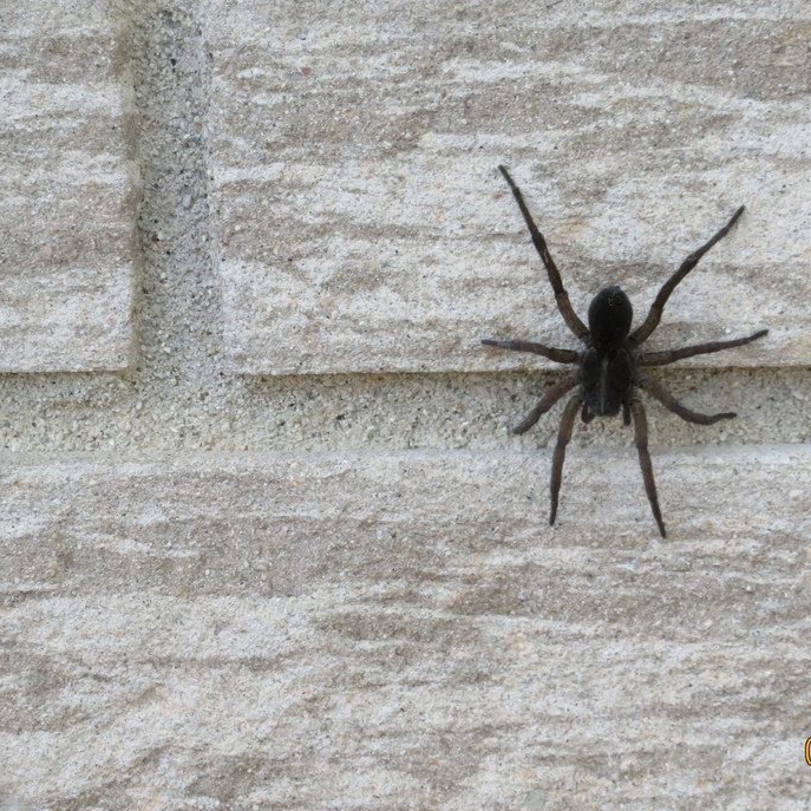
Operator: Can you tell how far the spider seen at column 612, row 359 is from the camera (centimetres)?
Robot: 23.7
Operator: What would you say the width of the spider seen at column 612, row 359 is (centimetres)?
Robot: 4.0
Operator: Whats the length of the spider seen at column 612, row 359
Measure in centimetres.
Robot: 5.8
